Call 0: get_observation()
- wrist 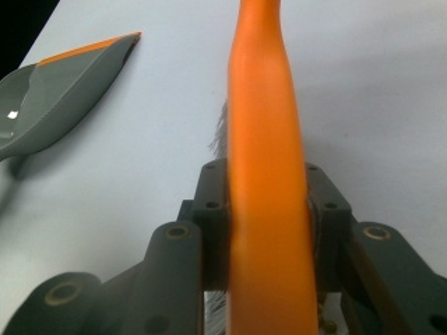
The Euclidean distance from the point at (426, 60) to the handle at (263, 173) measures 11 cm.
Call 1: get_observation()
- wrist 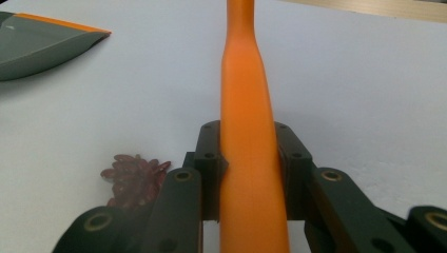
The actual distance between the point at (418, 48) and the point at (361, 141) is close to 15 cm.
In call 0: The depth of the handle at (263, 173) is 8 cm.
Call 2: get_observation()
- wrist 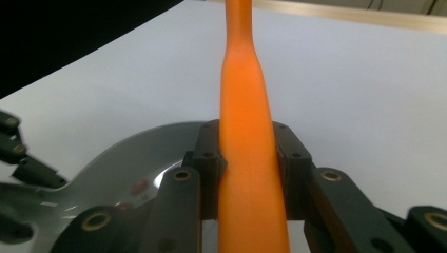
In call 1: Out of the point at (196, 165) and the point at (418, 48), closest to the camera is the point at (196, 165).
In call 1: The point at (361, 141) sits 18 cm from the camera.
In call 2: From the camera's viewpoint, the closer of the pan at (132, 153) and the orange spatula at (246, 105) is the orange spatula.
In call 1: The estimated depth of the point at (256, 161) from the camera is 8 cm.
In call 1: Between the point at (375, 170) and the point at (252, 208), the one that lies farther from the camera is the point at (375, 170).
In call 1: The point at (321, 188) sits 6 cm from the camera.
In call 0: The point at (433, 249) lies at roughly 10 cm from the camera.
